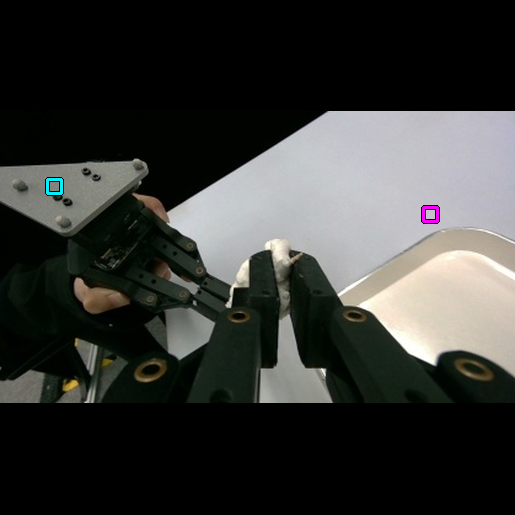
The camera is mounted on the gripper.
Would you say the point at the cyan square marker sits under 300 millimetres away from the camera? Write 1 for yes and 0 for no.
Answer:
1
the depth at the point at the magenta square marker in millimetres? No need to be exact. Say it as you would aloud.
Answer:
Two hundred thirty-six millimetres.
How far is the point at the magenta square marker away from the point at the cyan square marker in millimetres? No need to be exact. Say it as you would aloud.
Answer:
Two hundred eighty-three millimetres.
